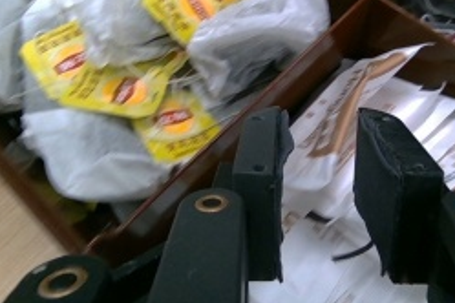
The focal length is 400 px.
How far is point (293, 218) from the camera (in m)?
0.137
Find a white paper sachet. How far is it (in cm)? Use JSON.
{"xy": [320, 126], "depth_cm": 13.8}
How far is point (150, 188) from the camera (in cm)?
11.2
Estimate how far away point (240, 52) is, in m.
0.138
